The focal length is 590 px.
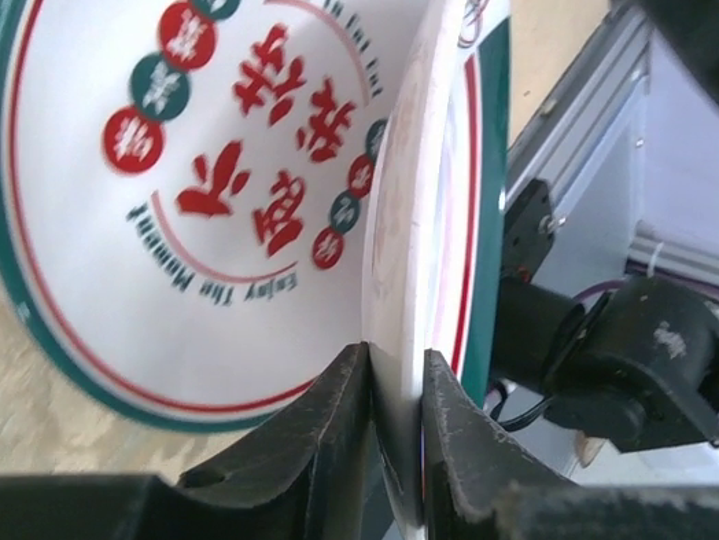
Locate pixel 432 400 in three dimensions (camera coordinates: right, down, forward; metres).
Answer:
(0.013, 0.023, 0.104)

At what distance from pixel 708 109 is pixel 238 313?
18.53 inches

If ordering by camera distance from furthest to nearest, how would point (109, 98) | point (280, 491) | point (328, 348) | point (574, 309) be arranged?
point (574, 309) → point (328, 348) → point (109, 98) → point (280, 491)

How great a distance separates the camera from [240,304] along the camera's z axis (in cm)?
21.5

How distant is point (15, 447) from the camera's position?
0.186m

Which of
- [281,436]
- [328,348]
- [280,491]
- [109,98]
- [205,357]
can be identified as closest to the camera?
[280,491]

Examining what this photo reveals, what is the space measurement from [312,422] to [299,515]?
0.033m

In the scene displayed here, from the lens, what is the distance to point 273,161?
0.205 m

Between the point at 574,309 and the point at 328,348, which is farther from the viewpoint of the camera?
the point at 574,309

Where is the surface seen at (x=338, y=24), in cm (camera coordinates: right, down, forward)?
(-0.7, -8.5, 20.5)

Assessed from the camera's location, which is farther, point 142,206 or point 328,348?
point 328,348

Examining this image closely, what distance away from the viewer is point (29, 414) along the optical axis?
0.608 feet

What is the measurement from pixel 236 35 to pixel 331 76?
43 mm

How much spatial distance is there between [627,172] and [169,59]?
1.616 feet

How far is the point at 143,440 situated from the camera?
8.73 inches

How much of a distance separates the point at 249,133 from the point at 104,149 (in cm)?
4.8

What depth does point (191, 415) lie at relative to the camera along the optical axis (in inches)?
7.71

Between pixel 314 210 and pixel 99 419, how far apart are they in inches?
4.00

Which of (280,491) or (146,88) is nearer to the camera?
(280,491)

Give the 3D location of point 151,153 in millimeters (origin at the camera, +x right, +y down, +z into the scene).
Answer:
(-57, -32, 170)

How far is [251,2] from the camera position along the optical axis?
6.97 inches

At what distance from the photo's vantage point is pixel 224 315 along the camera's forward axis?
0.688 feet

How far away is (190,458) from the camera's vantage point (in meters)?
0.242
